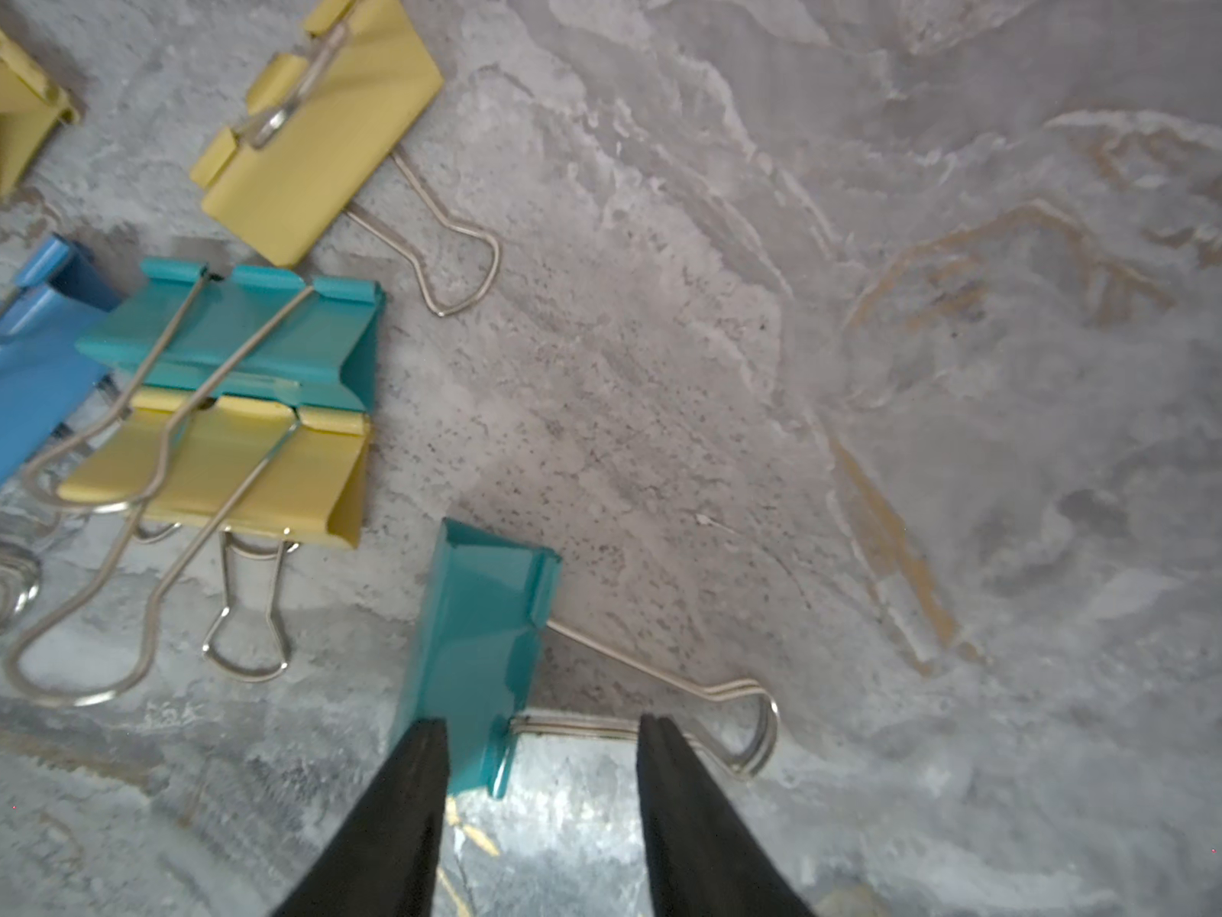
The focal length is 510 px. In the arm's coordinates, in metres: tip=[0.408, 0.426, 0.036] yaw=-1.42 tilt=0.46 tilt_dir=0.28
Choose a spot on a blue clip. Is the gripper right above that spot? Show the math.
Blue clip: at (1, 397)
Where the gripper would land: (555, 692)
Offset right in the picture: about -0.114 m
Offset up in the picture: about 0.060 m
Picture right, in the arm's axes = (cos(yaw), sin(yaw)) = (cos(-1.42), sin(-1.42)) = (0.150, -0.989)
Picture up, in the arm's axes = (-sin(yaw), cos(yaw)) = (0.989, 0.150)
Move = offset right * picture right + offset up * picture up = -0.114 * (0.150, -0.989) + 0.060 * (0.989, 0.150) = (0.042, 0.122) m
Goal = tip + move = (0.408, 0.426) + (0.042, 0.122) = (0.450, 0.548) m
Length of the move = sqrt(0.042^2 + 0.122^2) = 0.129 m
Lined up (within 0.02 m)? 0.129 >= 0.02, so no
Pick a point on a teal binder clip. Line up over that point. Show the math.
Teal binder clip: at (485, 636)
Where the gripper would land: (555, 692)
Offset right in the picture: about -0.012 m
Offset up in the picture: about 0.018 m
Picture right, in the arm's axes = (cos(yaw), sin(yaw)) = (cos(-1.42), sin(-1.42)) = (0.150, -0.989)
Picture up, in the arm's axes = (-sin(yaw), cos(yaw)) = (0.989, 0.150)
Move = offset right * picture right + offset up * picture up = -0.012 * (0.150, -0.989) + 0.018 * (0.989, 0.150) = (0.016, 0.015) m
Goal = tip + move = (0.408, 0.426) + (0.016, 0.015) = (0.424, 0.441) m
Length of the move = sqrt(0.016^2 + 0.015^2) = 0.022 m
Lined up before moving (within 0.02 m)? 0.022 >= 0.02, so no
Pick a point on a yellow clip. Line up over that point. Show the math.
Yellow clip: at (222, 468)
Where the gripper would land: (555, 692)
Offset right in the picture: about -0.065 m
Offset up in the picture: about 0.047 m
Picture right, in the arm's axes = (cos(yaw), sin(yaw)) = (cos(-1.42), sin(-1.42)) = (0.150, -0.989)
Picture up, in the arm's axes = (-sin(yaw), cos(yaw)) = (0.989, 0.150)
Move = offset right * picture right + offset up * picture up = -0.065 * (0.150, -0.989) + 0.047 * (0.989, 0.150) = (0.037, 0.071) m
Goal = tip + move = (0.408, 0.426) + (0.037, 0.071) = (0.445, 0.497) m
Length of the move = sqrt(0.037^2 + 0.071^2) = 0.080 m
Lined up before moving (within 0.02 m)? 0.080 >= 0.02, so no
